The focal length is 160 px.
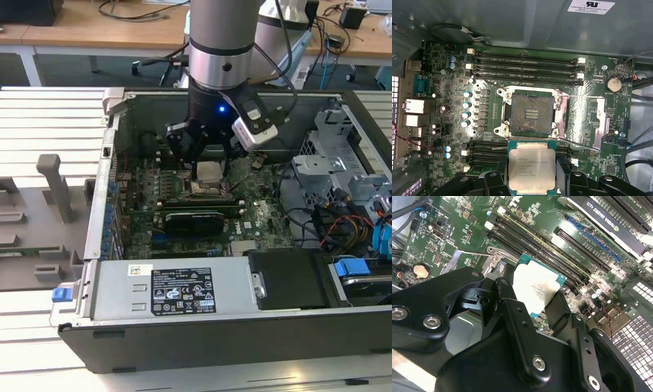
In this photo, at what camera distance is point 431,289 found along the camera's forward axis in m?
0.075

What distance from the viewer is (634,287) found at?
22.2 centimetres

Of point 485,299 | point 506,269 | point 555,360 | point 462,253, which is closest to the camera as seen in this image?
point 555,360

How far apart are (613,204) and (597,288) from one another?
10.9 cm

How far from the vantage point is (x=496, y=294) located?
0.343 ft

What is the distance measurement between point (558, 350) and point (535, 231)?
0.519 feet

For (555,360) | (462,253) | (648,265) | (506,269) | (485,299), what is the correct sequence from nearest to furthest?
(555,360)
(485,299)
(506,269)
(648,265)
(462,253)

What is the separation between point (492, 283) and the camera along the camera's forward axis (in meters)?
0.117

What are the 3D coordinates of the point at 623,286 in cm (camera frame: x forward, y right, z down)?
(23.9, 15.2, -1.1)

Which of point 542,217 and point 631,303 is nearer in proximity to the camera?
point 542,217

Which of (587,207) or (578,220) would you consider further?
(578,220)

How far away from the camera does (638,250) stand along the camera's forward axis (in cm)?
14.2

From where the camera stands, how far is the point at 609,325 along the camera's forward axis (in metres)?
0.245

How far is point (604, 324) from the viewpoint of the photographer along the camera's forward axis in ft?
0.834

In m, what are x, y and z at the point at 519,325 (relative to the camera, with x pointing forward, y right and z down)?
(0.077, -0.001, 0.015)

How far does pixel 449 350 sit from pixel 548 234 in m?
0.196

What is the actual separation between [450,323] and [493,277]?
157 mm

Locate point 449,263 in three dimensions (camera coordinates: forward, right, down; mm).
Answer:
(163, -74, -30)

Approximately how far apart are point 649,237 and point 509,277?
0.648 feet

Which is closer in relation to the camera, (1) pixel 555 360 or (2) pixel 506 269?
(1) pixel 555 360

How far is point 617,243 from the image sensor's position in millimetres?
140

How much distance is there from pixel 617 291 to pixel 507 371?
239 millimetres

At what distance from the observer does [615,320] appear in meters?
0.246
